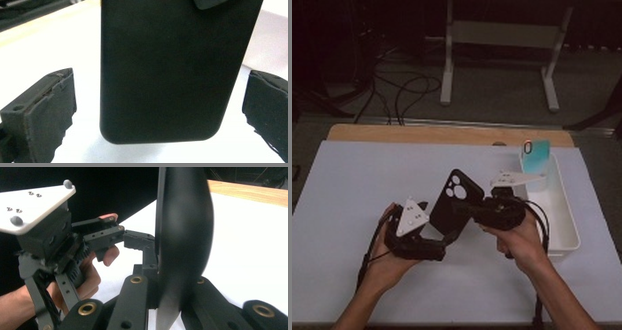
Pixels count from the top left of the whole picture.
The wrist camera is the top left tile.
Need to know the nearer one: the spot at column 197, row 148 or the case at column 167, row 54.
The case at column 167, row 54 is the nearer one.
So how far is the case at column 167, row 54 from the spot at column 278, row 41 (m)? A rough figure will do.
Somewhere around 0.21 m.
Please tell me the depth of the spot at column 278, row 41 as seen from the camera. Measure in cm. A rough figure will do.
It's roughly 24 cm from the lens.
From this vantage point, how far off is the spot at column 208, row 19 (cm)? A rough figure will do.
9 cm or so.
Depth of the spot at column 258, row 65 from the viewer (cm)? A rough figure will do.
Somewhere near 28 cm.
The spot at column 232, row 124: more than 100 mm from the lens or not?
yes
